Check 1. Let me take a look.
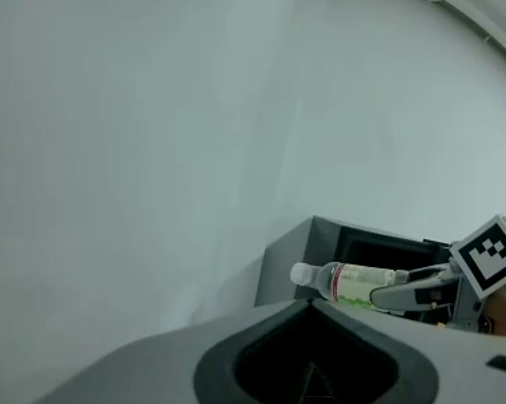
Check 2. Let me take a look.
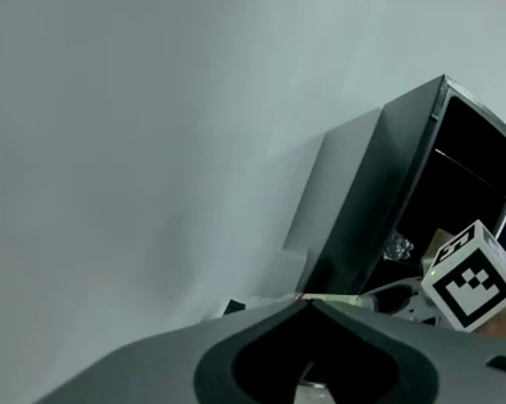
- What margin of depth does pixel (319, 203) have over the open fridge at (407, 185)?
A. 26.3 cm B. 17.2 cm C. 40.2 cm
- C
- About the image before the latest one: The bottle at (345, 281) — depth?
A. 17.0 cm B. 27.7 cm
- B
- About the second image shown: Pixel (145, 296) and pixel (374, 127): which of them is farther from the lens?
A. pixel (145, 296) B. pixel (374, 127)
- B
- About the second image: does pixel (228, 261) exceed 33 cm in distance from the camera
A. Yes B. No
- A
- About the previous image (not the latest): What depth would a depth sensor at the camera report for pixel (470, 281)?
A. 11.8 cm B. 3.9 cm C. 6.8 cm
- A
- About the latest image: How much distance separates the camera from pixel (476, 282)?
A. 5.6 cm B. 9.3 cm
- B
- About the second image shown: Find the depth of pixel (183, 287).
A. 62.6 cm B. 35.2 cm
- B
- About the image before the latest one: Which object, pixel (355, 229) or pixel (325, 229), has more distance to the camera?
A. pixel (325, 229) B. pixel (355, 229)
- A
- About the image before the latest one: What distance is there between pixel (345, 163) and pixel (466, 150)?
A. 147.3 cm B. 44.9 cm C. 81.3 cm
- C
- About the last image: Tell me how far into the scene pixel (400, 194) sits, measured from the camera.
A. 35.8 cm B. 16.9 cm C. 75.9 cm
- A
